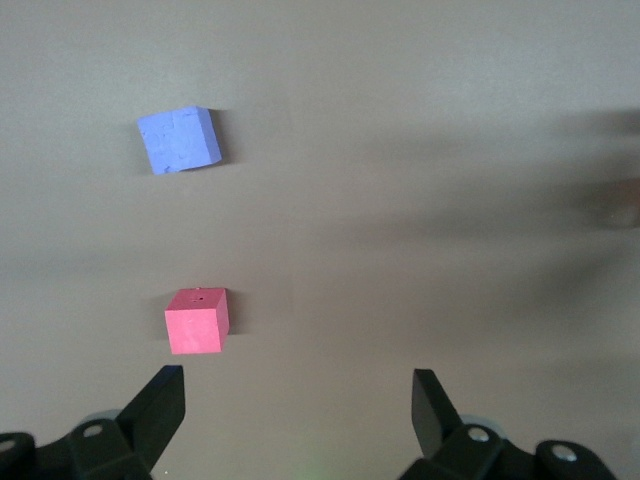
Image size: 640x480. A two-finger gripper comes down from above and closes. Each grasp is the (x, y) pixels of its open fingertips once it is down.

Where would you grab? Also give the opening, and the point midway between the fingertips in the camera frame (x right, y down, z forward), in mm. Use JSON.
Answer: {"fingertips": [[174, 178], [199, 100]], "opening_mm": 90, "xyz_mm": [-150, -114, 424]}

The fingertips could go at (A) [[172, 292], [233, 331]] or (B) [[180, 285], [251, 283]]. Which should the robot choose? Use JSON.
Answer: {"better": "A", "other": "misses"}

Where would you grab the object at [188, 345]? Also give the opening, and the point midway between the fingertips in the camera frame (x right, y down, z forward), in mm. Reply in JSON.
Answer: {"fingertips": [[166, 301], [229, 337]], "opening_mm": 90, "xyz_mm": [-157, 96, 488]}

